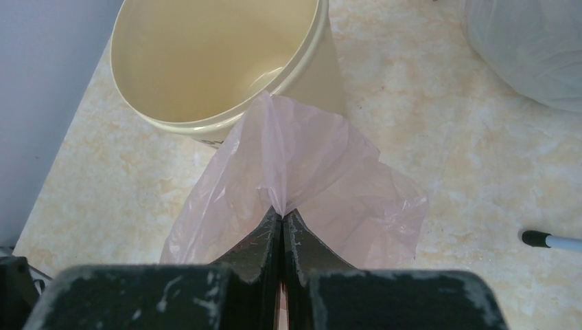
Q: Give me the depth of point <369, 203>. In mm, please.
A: 181mm
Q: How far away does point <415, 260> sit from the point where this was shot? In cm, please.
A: 39.9cm
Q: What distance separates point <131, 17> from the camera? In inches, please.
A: 13.0in
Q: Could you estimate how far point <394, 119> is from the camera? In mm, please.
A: 455mm
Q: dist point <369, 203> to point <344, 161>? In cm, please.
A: 3.1cm
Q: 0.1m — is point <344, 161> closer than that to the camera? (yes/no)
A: No
